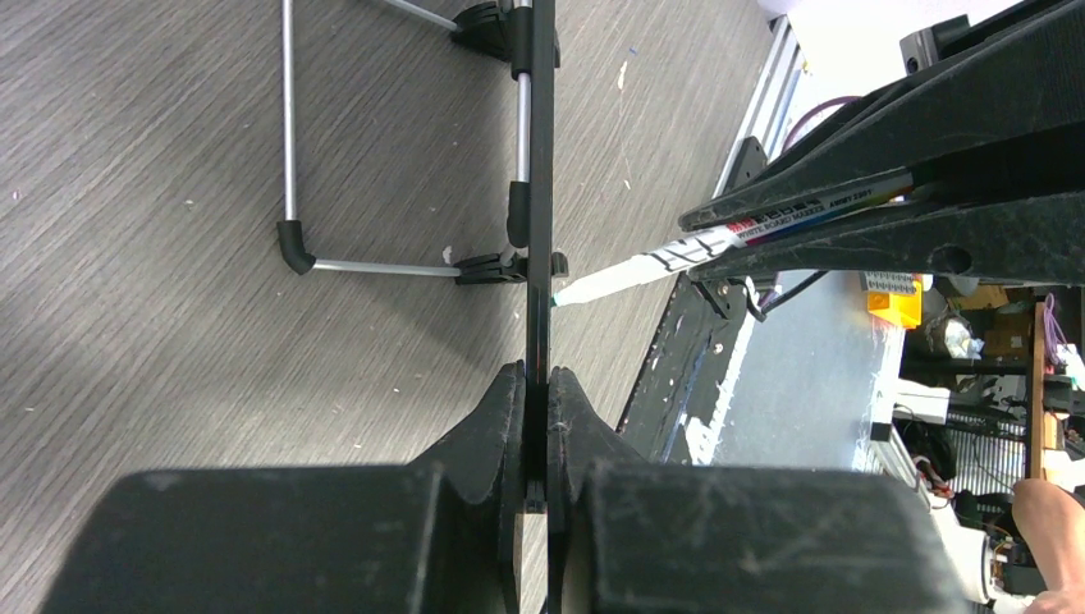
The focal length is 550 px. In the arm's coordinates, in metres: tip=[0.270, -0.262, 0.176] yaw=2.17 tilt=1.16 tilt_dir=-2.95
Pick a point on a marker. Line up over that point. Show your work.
Marker: at (687, 252)
Spot straight below the gripper: (314, 377)
Gap right in the picture ≈ 0.056 m
Gap up in the picture ≈ 0.041 m
Picture right, in the arm's axes = (cos(yaw), sin(yaw)) = (cos(2.17), sin(2.17)) = (-0.564, 0.826)
Picture up, in the arm's axes = (-sin(yaw), cos(yaw)) = (-0.826, -0.564)
Move = gap right × picture right + gap up × picture up = 0.056 × (-0.564, 0.826) + 0.041 × (-0.826, -0.564) = (-0.065, 0.023) m
Target = tip + move = (0.270, -0.262) + (-0.065, 0.023) = (0.205, -0.239) m
Length of the move = √((-0.065)² + 0.023²) = 0.069 m
Already lined up (within 0.02 m)? 0.069 ≥ 0.02, so no
